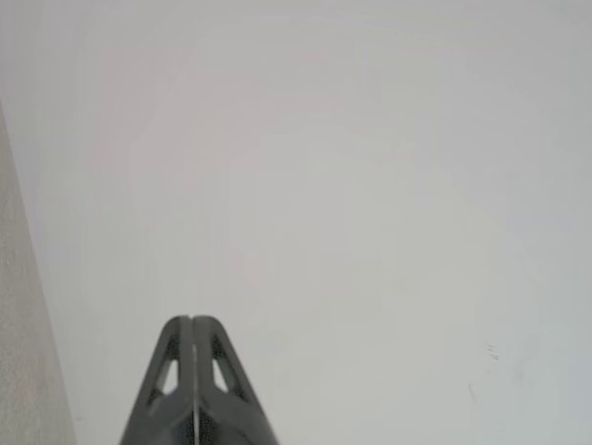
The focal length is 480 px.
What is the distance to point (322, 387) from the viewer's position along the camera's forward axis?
0.700 meters

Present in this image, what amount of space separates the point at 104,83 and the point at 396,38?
29.4 centimetres

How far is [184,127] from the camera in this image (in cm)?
51.0

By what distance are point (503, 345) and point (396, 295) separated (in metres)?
0.176

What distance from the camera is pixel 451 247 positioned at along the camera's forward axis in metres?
0.613

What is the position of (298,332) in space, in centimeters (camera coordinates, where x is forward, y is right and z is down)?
(64.8, 0.3, 14.6)

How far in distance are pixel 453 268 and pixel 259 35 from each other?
358 mm

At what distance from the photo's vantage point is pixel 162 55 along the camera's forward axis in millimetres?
477

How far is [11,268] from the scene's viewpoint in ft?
1.033

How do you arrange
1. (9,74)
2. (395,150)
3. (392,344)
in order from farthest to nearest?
(392,344) → (395,150) → (9,74)

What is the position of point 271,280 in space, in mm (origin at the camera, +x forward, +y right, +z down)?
(605, -31, 71)

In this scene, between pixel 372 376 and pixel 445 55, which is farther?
pixel 372 376

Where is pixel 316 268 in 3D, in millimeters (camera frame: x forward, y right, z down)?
(607, 23, 56)

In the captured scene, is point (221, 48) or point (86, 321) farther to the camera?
point (86, 321)

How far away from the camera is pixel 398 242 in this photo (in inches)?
23.79

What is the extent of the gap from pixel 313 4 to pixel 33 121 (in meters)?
0.310

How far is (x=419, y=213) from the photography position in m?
0.590

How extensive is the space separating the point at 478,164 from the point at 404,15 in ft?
0.587

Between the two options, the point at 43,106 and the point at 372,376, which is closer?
the point at 43,106

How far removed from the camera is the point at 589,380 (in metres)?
0.734

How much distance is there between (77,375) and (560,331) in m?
0.652

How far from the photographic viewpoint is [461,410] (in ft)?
2.461

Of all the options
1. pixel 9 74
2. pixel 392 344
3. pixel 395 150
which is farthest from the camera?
pixel 392 344
